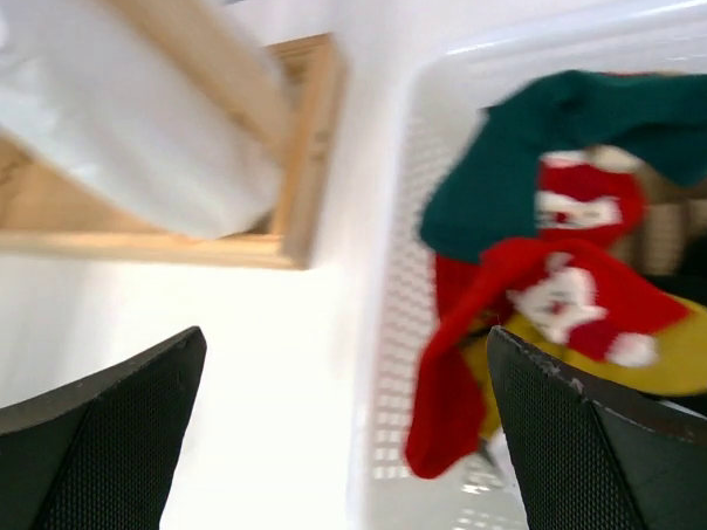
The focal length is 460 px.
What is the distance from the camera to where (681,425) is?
0.245 feet

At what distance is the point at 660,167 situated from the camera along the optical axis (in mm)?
287

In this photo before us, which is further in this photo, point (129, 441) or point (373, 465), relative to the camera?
point (373, 465)

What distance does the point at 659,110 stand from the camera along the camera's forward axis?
0.837ft

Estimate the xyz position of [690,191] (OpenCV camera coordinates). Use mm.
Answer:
(208, -46, 280)

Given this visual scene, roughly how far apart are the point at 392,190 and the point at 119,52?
0.184 m

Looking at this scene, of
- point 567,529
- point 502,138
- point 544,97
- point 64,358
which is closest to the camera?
point 567,529

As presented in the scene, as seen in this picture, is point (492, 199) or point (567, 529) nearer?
point (567, 529)

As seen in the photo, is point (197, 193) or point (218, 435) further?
point (218, 435)

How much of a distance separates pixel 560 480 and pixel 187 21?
0.342 metres

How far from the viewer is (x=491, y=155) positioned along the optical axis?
0.306m

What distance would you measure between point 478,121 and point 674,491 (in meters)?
0.332

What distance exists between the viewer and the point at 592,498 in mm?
84

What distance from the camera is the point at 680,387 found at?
23.5cm

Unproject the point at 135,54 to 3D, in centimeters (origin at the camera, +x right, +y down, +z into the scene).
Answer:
(-13.6, -13.1, 28.5)

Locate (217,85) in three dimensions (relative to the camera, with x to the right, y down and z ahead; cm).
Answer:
(-10.2, -13.4, 34.4)

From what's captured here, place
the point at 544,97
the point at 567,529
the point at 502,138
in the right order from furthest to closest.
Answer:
1. the point at 502,138
2. the point at 544,97
3. the point at 567,529

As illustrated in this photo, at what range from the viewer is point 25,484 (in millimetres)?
68

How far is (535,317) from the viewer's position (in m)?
0.272

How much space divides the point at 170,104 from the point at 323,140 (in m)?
0.176

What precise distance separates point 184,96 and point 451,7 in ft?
0.988

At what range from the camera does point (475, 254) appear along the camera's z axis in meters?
0.300

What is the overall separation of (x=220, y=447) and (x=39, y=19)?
1.144ft
